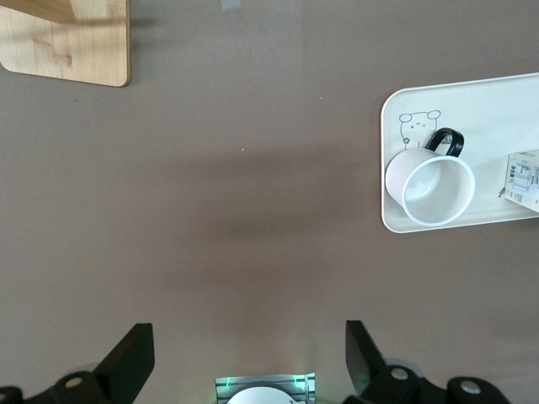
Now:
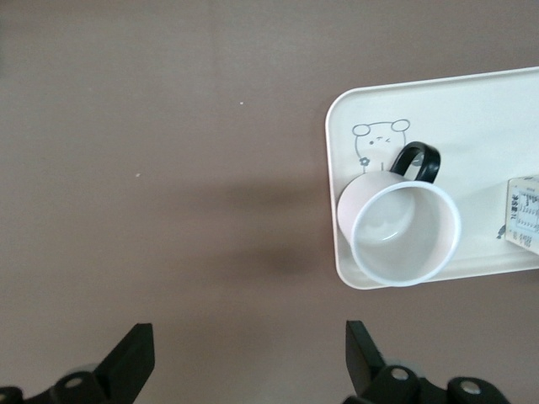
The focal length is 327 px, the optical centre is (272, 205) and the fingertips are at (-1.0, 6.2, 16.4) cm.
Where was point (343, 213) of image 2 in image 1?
[390, 178]
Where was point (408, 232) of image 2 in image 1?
[435, 191]
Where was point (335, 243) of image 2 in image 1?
[382, 200]
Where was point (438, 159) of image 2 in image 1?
[462, 140]
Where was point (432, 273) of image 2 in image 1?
[450, 221]
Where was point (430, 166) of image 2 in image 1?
[457, 145]
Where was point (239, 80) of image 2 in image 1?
[320, 81]
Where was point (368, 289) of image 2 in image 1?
[404, 232]
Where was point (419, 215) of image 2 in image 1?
[444, 179]
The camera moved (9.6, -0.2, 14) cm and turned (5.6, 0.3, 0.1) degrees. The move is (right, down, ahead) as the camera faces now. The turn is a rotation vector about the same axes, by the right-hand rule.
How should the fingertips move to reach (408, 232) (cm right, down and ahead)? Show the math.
In image 1: (435, 191)
Lens distortion: small
Without the rotation = (435, 191) rotated by (-5.6, -0.3, -0.1) degrees = (433, 223)
Shift in x = 433 − 408 = 25 px
Pixels from centre = 433 − 272 = 161 px
Depth = (focal length × move right − pixels from centre × move ahead) ÷ shift = (327 × 9.6 − 161 × 14) ÷ 25 = (3139.2 − 2254) ÷ 25 = 885.2 ÷ 25 = 35.4 cm
Right of the camera = (x − centre x) × depth ÷ focal length = (408 − 272) × 35.4 ÷ 327 = 14.7 cm
Down from the camera = (y − centre y) × depth ÷ focal length = (232 − 205) × 35.4 ÷ 327 = 2.9 cm
Offset = (right, down, depth) − fingertips = (14.7, 2.9, 35.4) − (-1.0, 6.2, 16.4) = (15.7, -3.3, 19.0) cm
If I closed now, would that point be between the fingertips? no
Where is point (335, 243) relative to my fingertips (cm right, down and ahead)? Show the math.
In image 1: (382, 200)
Lens distortion: small
Without the rotation = (382, 200) rotated by (-5.6, -0.3, -0.1) degrees = (380, 232)
Shift in x = 380 − 335 = 45 px
Pixels from centre = 380 − 272 = 108 px
Depth = (focal length × move right − pixels from centre × move ahead) ÷ shift = (327 × 9.6 − 108 × 14) ÷ 45 = (3139.2 − 1512) ÷ 45 = 1627.2 ÷ 45 = 36.2 cm
Right of the camera = (x − centre x) × depth ÷ focal length = (335 − 272) × 36.2 ÷ 327 = 7.0 cm
Down from the camera = (y − centre y) × depth ÷ focal length = (243 − 205) × 36.2 ÷ 327 = 4.2 cm
Offset = (right, down, depth) − fingertips = (7.0, 4.2, 36.2) − (-1.0, 6.2, 16.4) = (8.0, -2.0, 19.8) cm
If I closed now, would that point be between the fingertips? no
